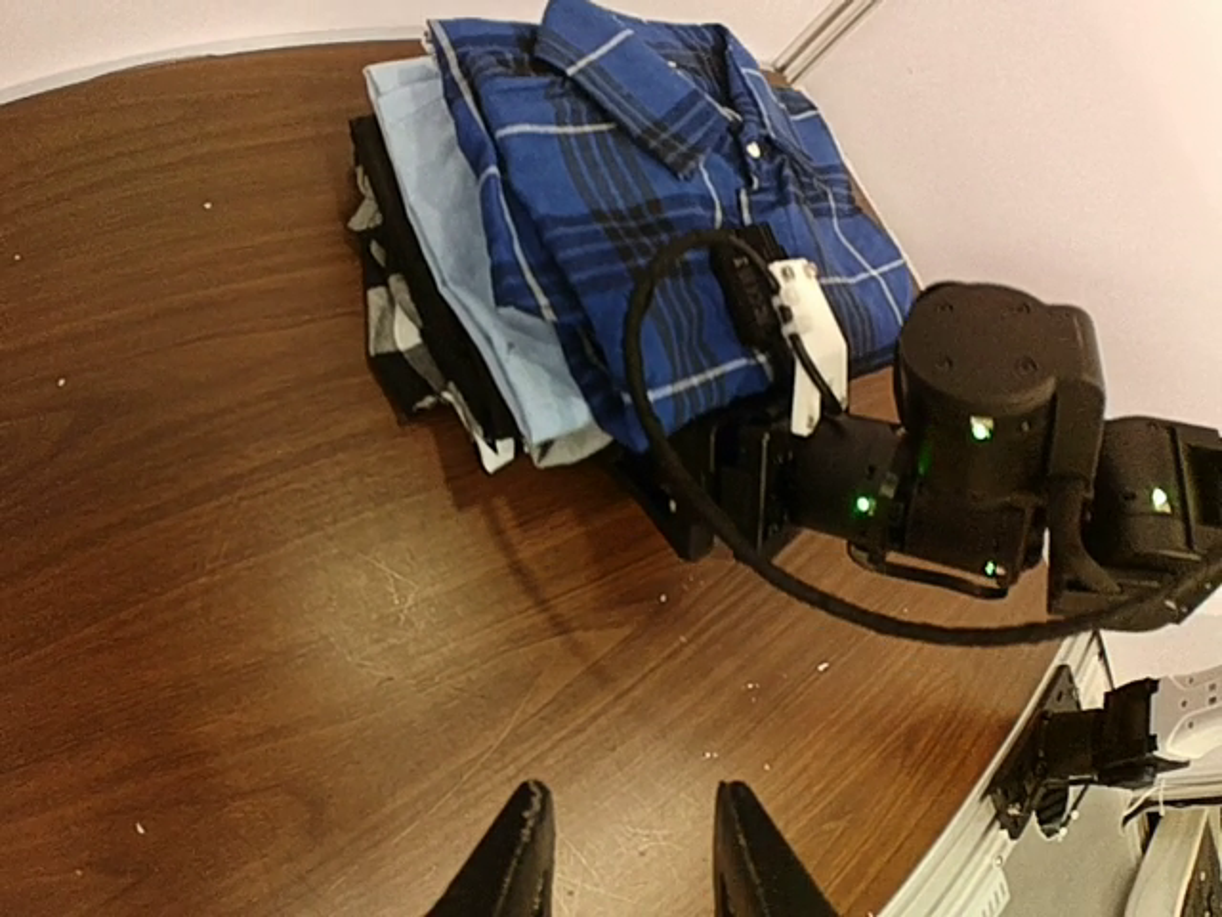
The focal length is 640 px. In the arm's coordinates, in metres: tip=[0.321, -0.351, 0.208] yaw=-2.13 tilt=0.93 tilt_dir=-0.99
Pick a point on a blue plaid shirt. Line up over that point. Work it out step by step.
Blue plaid shirt: pixel (611, 172)
Spot straight below the gripper: (414, 749)
Error right in the picture: about 0.027 m
Error up in the picture: about 0.223 m
Picture right, in the arm's axes = (cos(yaw), sin(yaw)) = (cos(-2.13), sin(-2.13)) = (-0.531, -0.848)
Picture up, in the arm's axes = (-sin(yaw), cos(yaw)) = (0.848, -0.531)
Move = error right * picture right + error up * picture up = 0.027 * (-0.531, -0.848) + 0.223 * (0.848, -0.531) = (0.175, -0.141) m
Target = tip + move = (0.321, -0.351) + (0.175, -0.141) = (0.496, -0.492) m
Distance to move = sqrt(0.175^2 + (-0.141)^2) = 0.225 m
Already lined up (within 0.02 m)? 0.225 >= 0.02, so no
